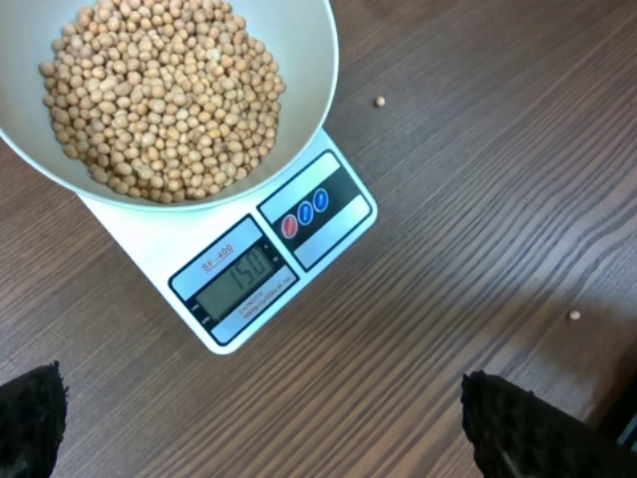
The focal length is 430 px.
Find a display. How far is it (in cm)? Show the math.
Position in the image: (251, 270)
Edges: (206, 309), (266, 256)
Apparent size = sqrt((266 - 206)**2 + (309 - 256)**2) = 80 px
Actual size ~ 5.1 cm
Distance = focal length * actual size / apparent size = 430 * 5.1 / 80 = 27.4 cm
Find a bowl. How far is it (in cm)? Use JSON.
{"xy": [5, 28], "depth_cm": 20.0}
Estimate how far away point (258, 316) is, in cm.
27.7
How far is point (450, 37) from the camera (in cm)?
35.7
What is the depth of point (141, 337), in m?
0.27
